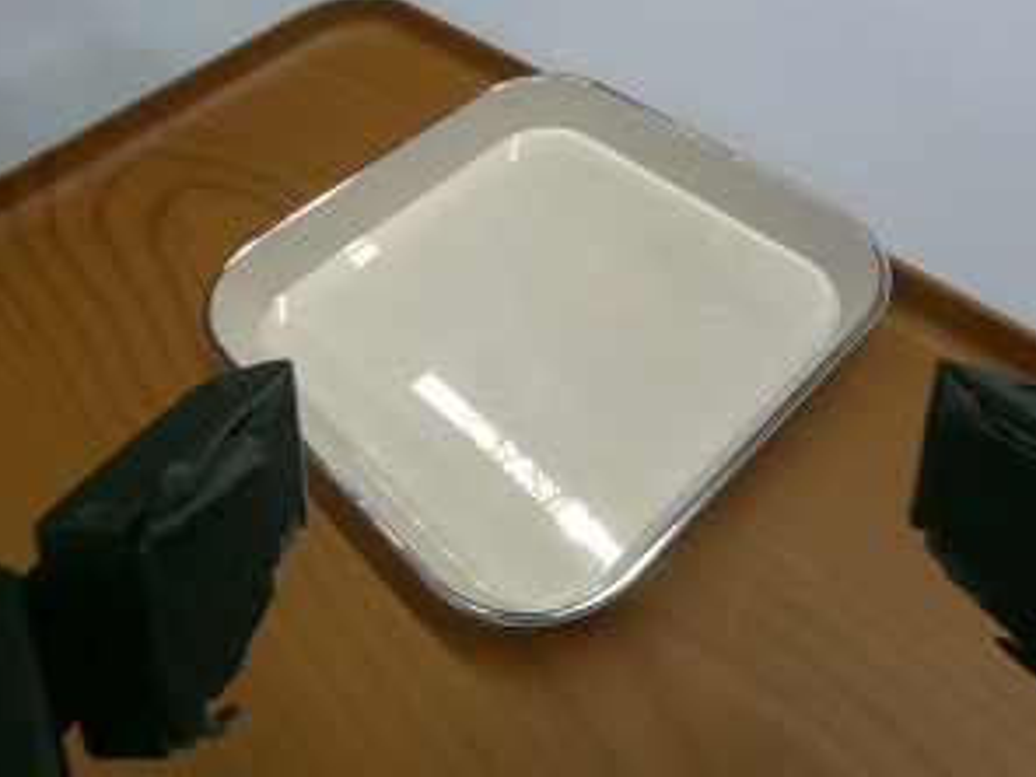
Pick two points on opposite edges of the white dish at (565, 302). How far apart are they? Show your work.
True span: about 15.1 cm
Edge pixels: (354, 498), (707, 144)
Apparent span = sqrt((707 - 354)^2 + (498 - 144)^2) = 500 px
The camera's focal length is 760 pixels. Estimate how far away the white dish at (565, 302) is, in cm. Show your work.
Distance = focal length * true span / apparent span = 760 * 15.1 / 500 = 23.0 cm
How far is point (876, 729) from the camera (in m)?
0.154
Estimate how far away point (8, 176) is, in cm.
27.7
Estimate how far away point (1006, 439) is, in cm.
7.9
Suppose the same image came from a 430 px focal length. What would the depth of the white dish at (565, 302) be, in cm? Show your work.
Distance = focal length * true span / apparent span = 430 * 15.1 / 500 = 13.0 cm
